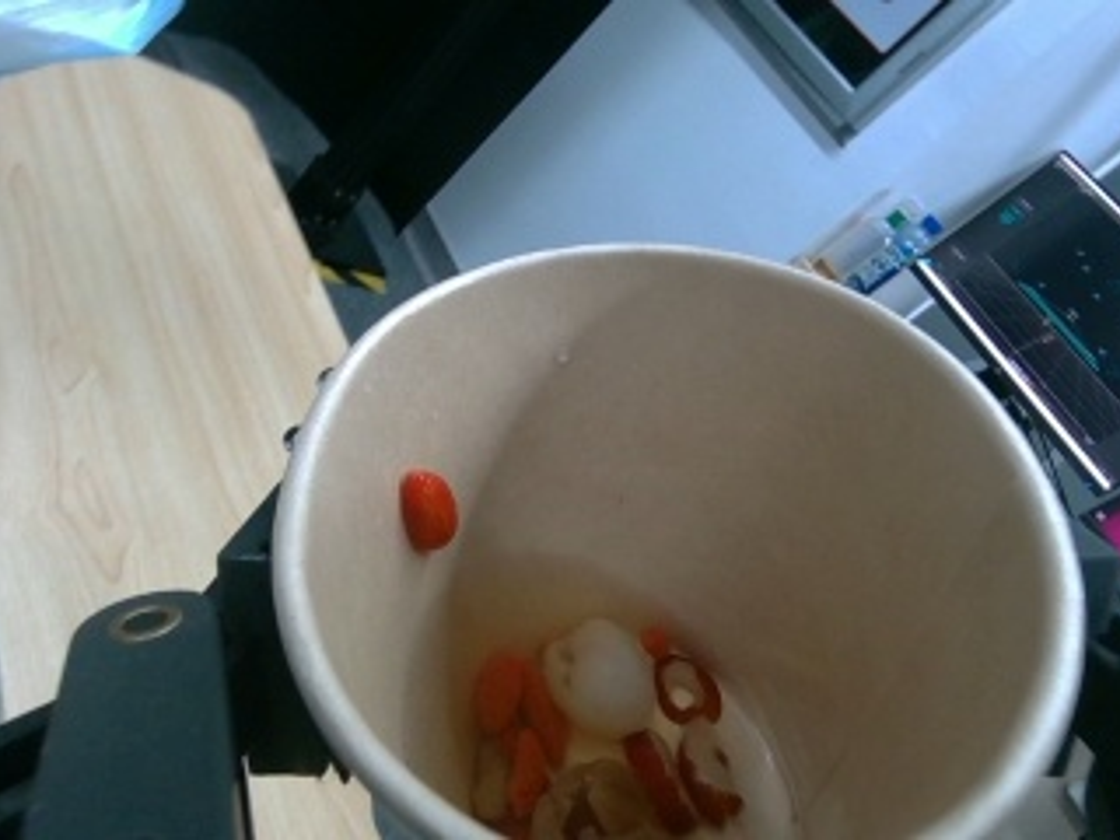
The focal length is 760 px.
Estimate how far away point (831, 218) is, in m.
1.36
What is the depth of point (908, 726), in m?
0.09
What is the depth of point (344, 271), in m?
1.67
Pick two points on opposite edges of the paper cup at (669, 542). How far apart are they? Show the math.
True span ≈ 7.2 cm
Edge pixels: (278, 542), (1072, 542)
Span in pixels = 1072 - 278 = 794 px
